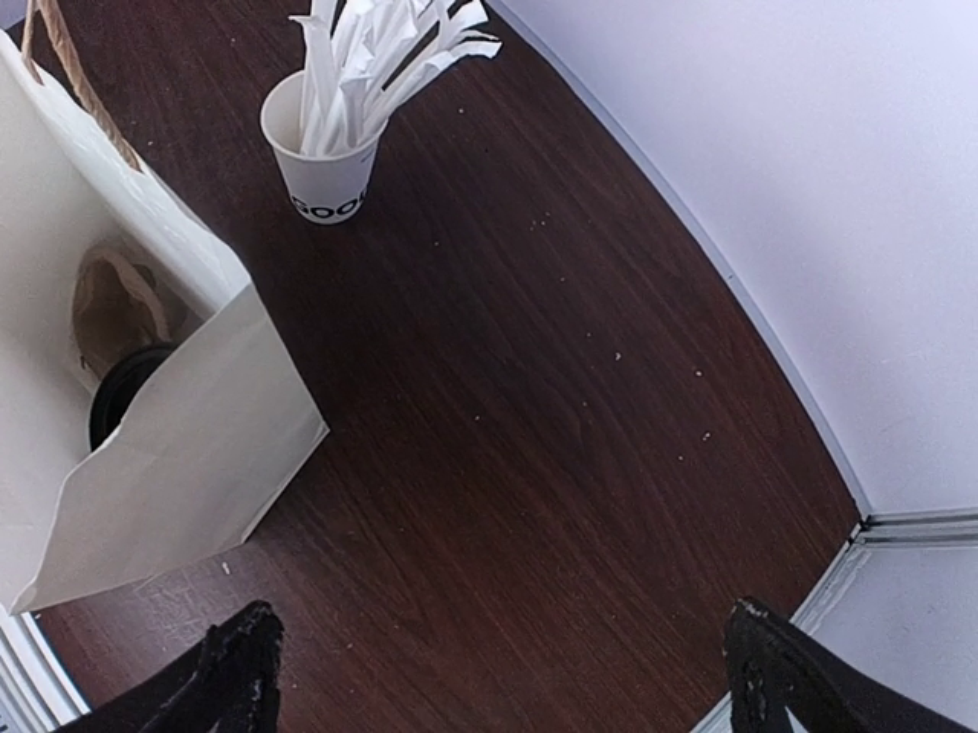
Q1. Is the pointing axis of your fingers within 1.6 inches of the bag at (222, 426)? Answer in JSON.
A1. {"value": false}

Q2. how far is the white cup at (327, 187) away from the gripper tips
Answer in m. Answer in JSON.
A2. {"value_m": 0.330}

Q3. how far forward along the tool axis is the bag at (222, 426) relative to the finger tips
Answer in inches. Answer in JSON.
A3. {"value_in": 2.9}

